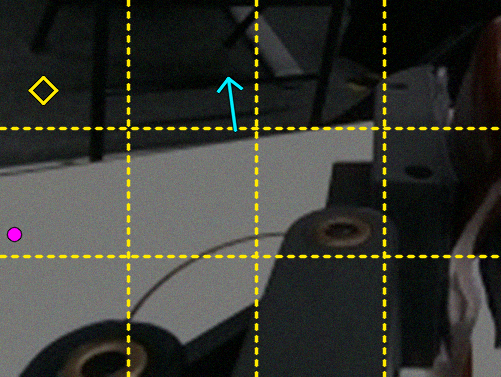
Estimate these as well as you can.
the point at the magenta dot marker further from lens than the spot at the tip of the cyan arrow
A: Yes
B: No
B: No

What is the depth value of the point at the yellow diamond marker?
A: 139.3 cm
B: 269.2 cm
A: 139.3 cm

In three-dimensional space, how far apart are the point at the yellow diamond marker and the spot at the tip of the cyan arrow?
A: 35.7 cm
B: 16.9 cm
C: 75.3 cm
A: 35.7 cm

